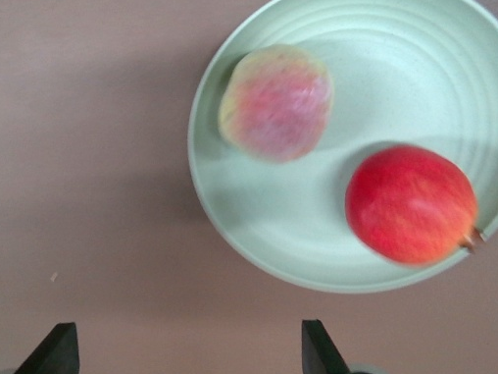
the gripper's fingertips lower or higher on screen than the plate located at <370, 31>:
lower
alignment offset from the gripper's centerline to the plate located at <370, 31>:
right 11.6 cm, up 15.4 cm
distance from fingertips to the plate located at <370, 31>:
22.0 cm
